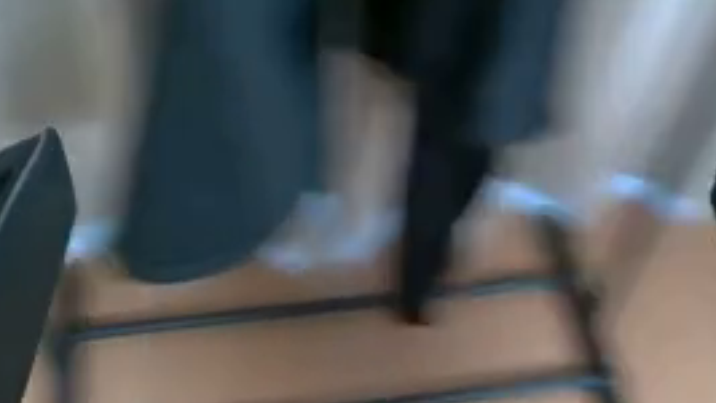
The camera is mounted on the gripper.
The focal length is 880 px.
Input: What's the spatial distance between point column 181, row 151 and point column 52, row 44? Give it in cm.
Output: 51 cm
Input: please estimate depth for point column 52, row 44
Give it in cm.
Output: 105 cm
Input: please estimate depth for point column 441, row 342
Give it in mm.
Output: 1292 mm
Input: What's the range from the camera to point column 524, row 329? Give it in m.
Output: 1.30 m
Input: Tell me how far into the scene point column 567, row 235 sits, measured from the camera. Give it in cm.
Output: 140 cm
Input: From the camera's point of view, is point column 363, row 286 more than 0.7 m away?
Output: yes
